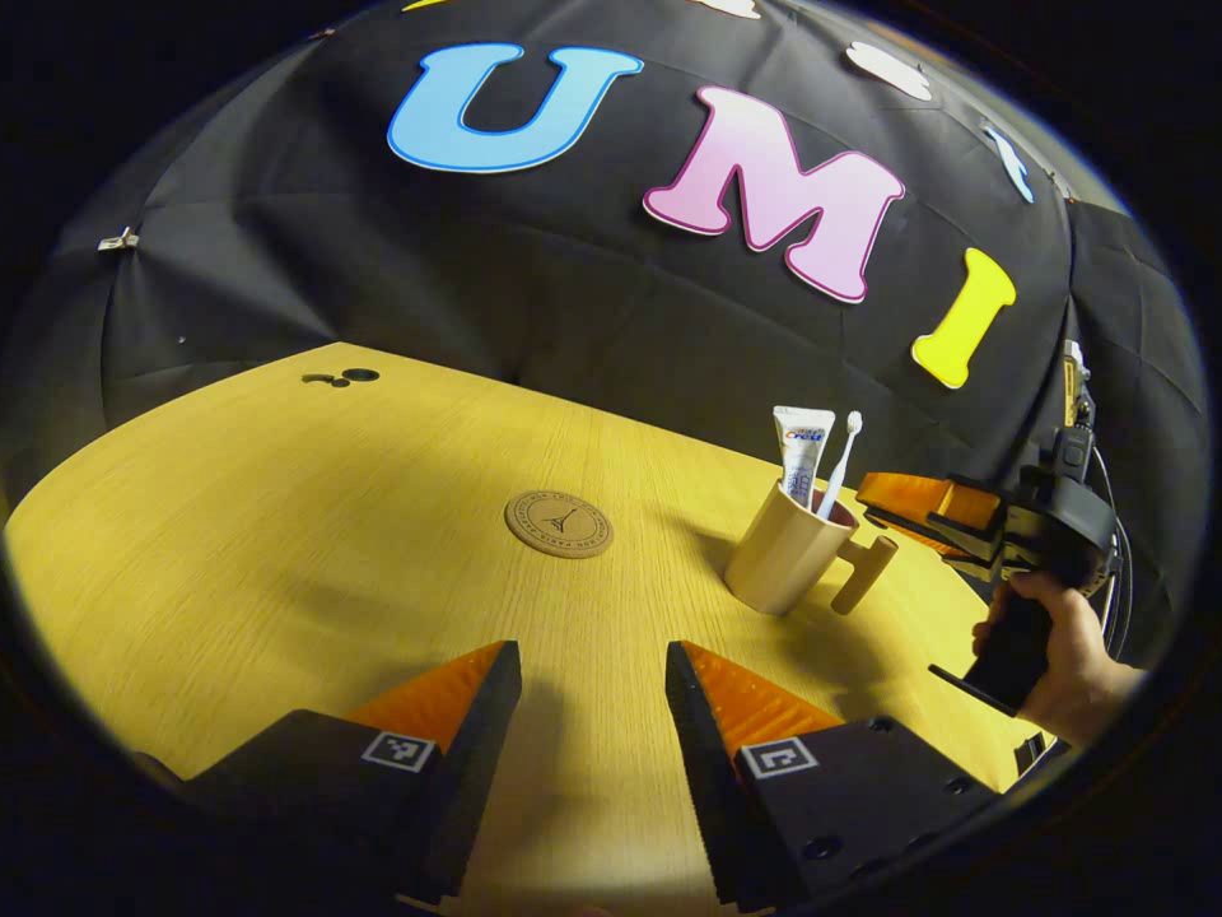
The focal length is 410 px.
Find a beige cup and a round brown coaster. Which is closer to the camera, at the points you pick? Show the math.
Beige cup: at (779, 561), depth ≈ 27.7 cm
Round brown coaster: at (558, 524), depth ≈ 32.7 cm
Comparison: 27.7 < 32.7
Closer to the camera: beige cup
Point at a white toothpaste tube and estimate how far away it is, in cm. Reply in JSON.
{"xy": [803, 446], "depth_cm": 29.3}
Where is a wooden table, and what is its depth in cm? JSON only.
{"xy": [298, 548], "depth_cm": 20.1}
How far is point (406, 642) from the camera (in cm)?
17.9
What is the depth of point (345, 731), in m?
0.064
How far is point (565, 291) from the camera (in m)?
0.512
